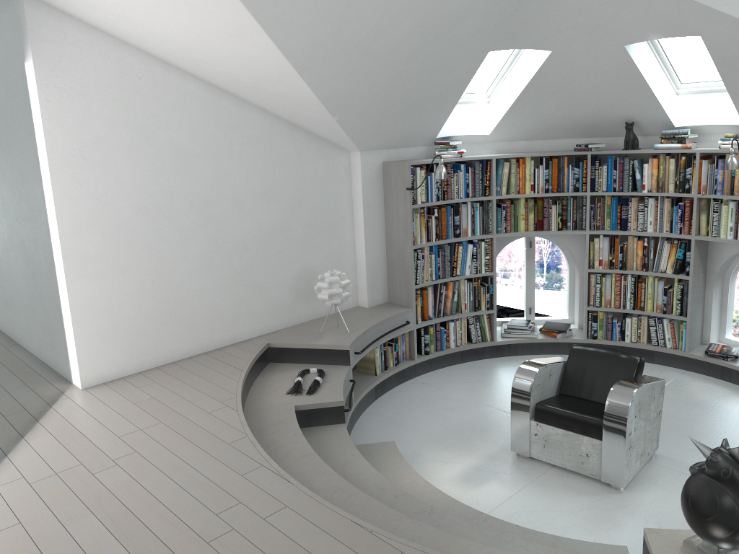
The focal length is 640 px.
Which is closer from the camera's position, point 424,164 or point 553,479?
point 553,479

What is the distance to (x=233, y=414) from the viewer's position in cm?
395

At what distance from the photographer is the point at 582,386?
466cm

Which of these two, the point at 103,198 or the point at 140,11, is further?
the point at 103,198

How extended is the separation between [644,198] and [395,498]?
4171 millimetres

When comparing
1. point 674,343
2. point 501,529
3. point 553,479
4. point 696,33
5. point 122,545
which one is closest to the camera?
point 122,545

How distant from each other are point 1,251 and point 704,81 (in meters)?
6.25

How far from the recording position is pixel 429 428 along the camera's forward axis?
511 cm

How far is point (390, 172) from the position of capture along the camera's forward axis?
19.5ft

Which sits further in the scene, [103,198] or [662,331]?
[662,331]

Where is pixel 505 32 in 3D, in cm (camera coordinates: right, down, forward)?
(103, -170, 484)

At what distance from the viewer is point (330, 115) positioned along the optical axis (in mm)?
4902

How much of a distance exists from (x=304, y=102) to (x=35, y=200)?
2016mm

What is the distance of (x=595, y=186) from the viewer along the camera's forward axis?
621 centimetres

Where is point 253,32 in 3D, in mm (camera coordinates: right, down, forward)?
(-660, -1283, 3645)

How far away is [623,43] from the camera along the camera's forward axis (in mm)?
5038

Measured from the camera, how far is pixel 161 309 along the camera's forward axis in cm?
479

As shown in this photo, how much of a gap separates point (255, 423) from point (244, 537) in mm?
1468

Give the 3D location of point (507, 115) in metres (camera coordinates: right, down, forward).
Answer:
(1.30, -1.35, 6.02)

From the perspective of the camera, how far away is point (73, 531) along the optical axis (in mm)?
2845

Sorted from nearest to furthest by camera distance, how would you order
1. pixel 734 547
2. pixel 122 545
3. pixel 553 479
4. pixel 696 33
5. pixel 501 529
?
pixel 734 547, pixel 122 545, pixel 501 529, pixel 553 479, pixel 696 33

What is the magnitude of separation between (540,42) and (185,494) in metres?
4.14

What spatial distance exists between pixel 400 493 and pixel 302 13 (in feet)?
9.07
